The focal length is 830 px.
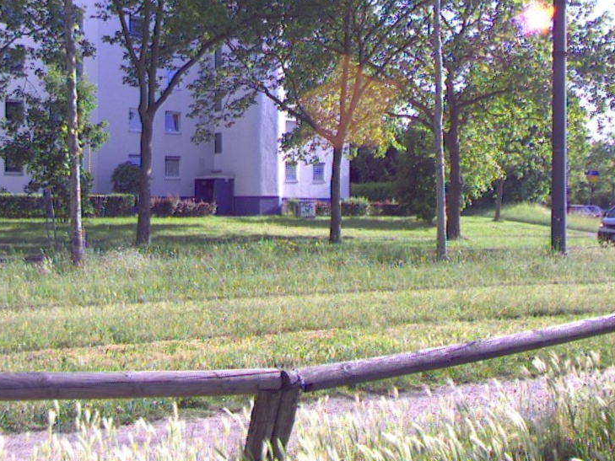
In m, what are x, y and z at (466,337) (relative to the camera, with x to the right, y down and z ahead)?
(1.43, 0.94, 7.94)

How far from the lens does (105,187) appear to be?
143 feet

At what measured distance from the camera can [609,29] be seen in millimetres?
32984

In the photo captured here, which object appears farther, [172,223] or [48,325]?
[172,223]

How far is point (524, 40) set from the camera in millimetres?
33865

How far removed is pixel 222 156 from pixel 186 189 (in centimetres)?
310

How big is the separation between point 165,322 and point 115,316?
0.54 metres

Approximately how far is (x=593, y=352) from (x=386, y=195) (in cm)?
5030

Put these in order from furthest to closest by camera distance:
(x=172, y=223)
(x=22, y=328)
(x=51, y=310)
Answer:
1. (x=172, y=223)
2. (x=51, y=310)
3. (x=22, y=328)

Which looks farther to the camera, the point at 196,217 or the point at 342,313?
the point at 196,217

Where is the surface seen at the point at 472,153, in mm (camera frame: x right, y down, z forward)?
(8163, -3750, 43273)

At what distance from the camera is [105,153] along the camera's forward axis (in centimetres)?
4894

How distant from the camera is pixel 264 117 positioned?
5194 centimetres

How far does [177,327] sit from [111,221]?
89.3 feet

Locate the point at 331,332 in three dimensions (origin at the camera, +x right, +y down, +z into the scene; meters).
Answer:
(0.22, 0.97, 8.43)

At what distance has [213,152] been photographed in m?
54.1

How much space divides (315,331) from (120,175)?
40133 mm

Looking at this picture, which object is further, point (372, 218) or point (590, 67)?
point (372, 218)

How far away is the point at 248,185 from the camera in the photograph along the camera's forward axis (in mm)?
51555

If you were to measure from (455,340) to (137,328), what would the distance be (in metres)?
3.09

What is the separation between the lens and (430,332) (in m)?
8.80

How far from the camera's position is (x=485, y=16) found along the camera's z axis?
93.6 ft

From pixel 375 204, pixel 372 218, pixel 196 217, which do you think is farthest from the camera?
pixel 375 204
